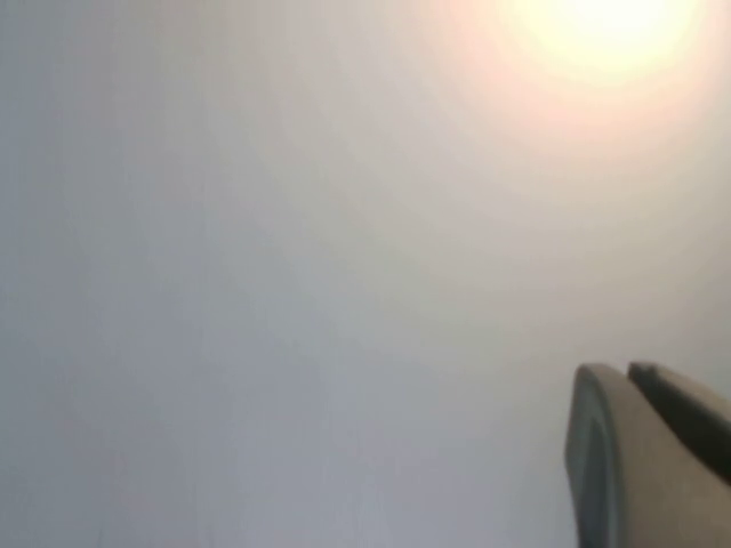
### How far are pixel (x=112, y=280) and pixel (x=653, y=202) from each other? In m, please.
0.536 m

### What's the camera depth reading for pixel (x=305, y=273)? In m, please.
That's 0.672 m.

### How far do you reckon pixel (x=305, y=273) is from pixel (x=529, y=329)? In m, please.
They're about 0.234 m apart.

